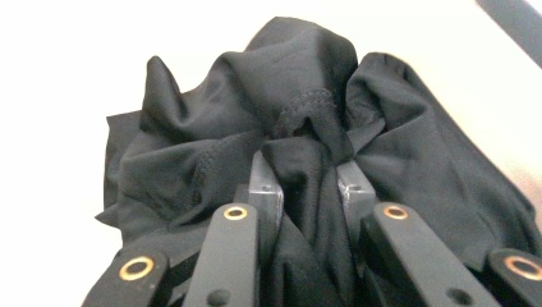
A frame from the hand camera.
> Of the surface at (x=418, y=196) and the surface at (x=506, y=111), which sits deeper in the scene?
the surface at (x=506, y=111)
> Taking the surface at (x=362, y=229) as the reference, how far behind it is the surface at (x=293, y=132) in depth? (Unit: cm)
roughly 2 cm
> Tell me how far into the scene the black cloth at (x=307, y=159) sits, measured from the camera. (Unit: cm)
roughly 9 cm
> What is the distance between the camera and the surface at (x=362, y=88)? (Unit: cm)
roughly 13 cm
